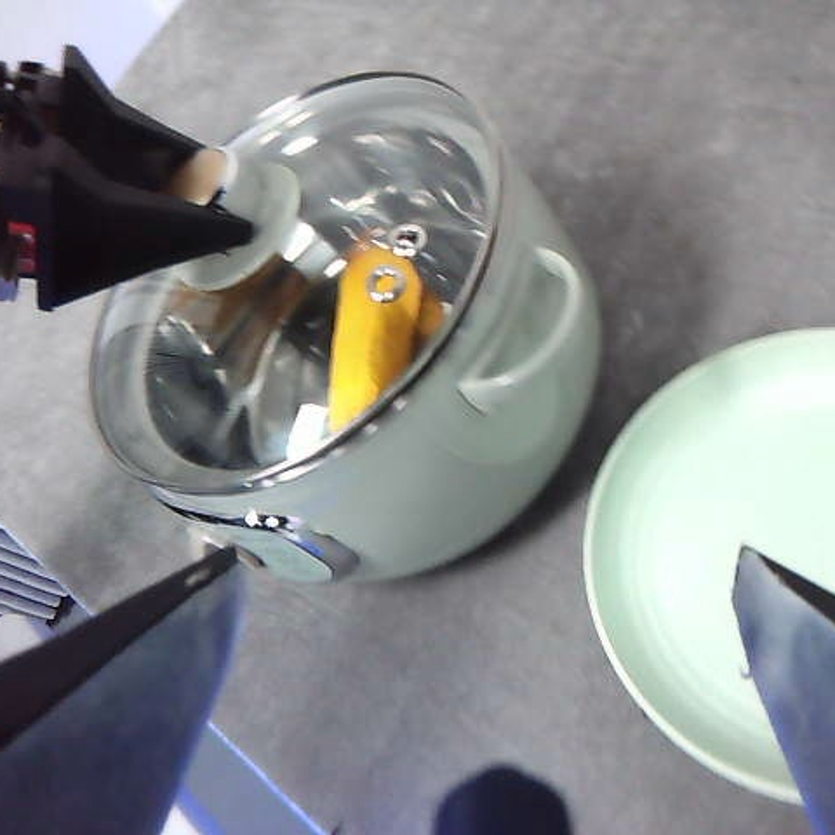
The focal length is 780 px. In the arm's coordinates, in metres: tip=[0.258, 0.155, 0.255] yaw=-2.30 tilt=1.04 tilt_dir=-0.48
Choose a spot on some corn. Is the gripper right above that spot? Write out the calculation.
Corn: pixel (376, 331)
Going straight down, the gripper lands at: (713, 805)
Gap right in the picture ≈ -0.124 m
Gap up in the picture ≈ 0.217 m
Picture right, in the arm's axes = (cos(yaw), sin(yaw)) = (cos(-2.30), sin(-2.30)) = (-0.666, -0.746)
Picture up, in the arm's axes = (-sin(yaw), cos(yaw)) = (0.746, -0.666)
Move = gap right * picture right + gap up * picture up = -0.124 * (-0.666, -0.746) + 0.217 * (0.746, -0.666) = (0.244, -0.052) m
Target = tip + move = (0.258, 0.155) + (0.244, -0.052) = (0.502, 0.103) m
Length of the move = sqrt(0.244^2 + (-0.052)^2) = 0.249 m
Lined up (within 0.02 m)? 0.249 >= 0.02, so no
